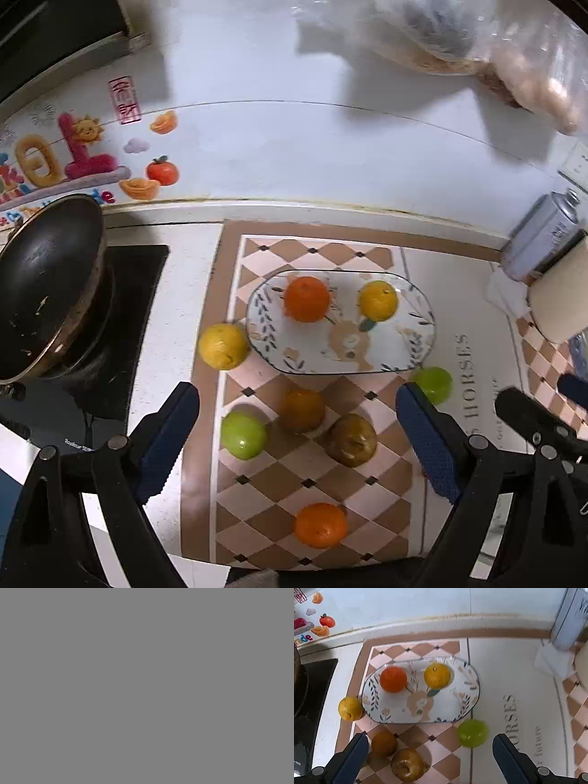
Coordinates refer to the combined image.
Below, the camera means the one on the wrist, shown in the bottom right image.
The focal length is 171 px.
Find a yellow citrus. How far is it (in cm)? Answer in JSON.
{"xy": [437, 675], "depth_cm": 35.1}
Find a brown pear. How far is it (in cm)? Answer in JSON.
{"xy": [407, 764], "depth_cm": 28.5}
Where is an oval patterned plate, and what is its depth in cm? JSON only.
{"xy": [467, 694], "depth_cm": 37.1}
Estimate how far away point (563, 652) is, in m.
0.373
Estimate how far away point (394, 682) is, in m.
0.372
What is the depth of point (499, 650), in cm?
42.0
